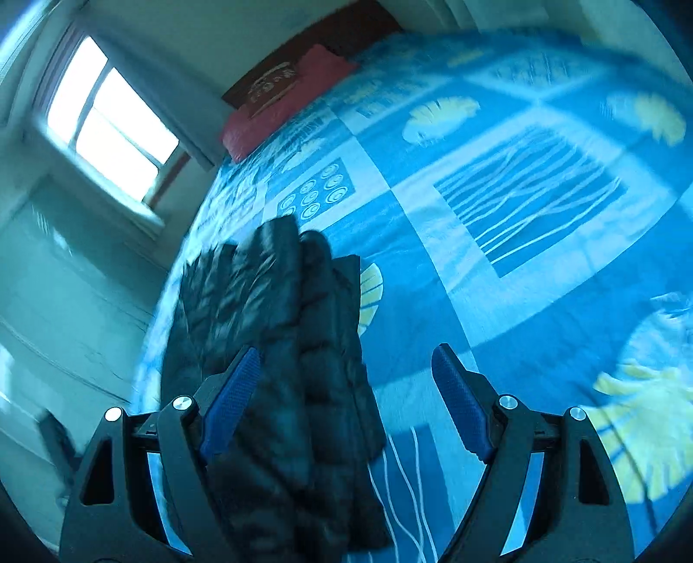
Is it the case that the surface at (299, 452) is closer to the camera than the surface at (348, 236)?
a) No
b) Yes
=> b) Yes
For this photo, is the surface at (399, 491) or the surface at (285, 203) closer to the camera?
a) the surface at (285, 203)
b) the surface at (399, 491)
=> b) the surface at (399, 491)
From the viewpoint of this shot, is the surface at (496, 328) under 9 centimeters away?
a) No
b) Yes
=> a) No
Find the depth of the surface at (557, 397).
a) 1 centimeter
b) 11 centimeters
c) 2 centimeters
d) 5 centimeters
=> b) 11 centimeters
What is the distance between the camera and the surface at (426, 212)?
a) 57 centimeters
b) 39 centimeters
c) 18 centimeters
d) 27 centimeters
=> d) 27 centimeters
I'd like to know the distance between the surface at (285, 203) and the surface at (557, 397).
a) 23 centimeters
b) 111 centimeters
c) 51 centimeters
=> c) 51 centimeters
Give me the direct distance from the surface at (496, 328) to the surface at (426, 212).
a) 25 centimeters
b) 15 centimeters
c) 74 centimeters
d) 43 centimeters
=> b) 15 centimeters
